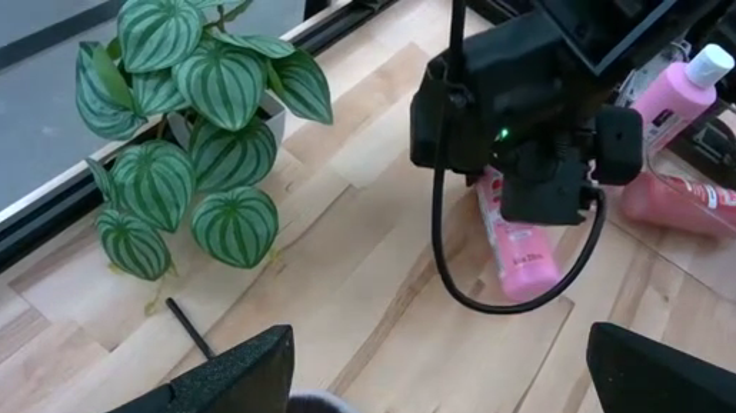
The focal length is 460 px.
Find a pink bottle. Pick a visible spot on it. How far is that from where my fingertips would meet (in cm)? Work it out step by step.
Where the fingertips would meet: at (442, 342), depth ≈ 11.0 cm
Pink bottle: at (676, 99), depth ≈ 38.4 cm
Ahead = object depth - fingertip depth = 38.4 - 11.0 = 27.4 cm
Right of the fingertips ≈ 22.2 cm
Down from the fingertips ≈ -15.5 cm
Straight-line distance = √(ahead² + right² + down²) = √(27.4² + 22.2² + (-15.5)²) = 38.5 cm
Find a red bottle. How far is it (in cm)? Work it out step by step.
Location: (673, 202)
Edge pixels: (692, 232), (702, 183)
Apparent span = √((702 - 692)² + (232 - 183)²) = 50 px
Real span ≈ 5.1 cm
Distance = focal length · real span / apparent span = 460 · 5.1 / 50 = 46.9 cm
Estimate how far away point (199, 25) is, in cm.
28.3
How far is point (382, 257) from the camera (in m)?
0.401
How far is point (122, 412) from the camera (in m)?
0.066
